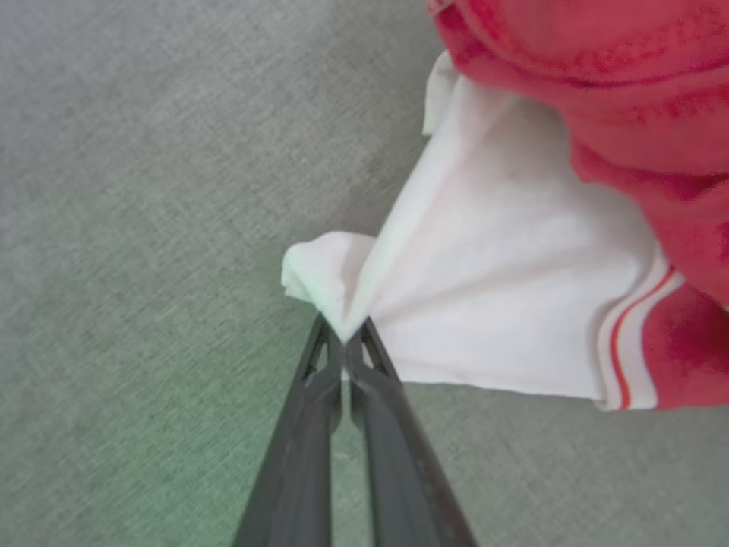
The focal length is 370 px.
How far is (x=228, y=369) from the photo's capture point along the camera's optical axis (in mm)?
108

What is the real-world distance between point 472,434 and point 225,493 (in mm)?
78

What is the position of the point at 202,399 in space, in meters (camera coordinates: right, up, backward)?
(-0.048, -0.038, -0.107)

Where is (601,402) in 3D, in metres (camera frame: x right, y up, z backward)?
(0.077, -0.042, -0.119)

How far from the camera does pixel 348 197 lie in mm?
114

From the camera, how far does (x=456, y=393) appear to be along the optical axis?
0.115m

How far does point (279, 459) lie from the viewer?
2.27 inches

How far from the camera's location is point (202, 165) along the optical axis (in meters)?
0.111

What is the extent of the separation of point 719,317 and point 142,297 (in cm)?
17.9

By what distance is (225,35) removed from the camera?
0.117 m

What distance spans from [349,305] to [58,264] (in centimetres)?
9.0

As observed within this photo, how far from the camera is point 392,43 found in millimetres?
120

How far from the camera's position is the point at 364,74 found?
0.388 feet

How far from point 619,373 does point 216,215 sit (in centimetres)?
13.3

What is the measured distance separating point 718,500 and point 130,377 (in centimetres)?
20.8

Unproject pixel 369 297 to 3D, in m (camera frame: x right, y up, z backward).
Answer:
(0.001, -0.006, -0.097)

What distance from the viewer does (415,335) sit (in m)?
0.106

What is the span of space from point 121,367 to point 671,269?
0.168 meters
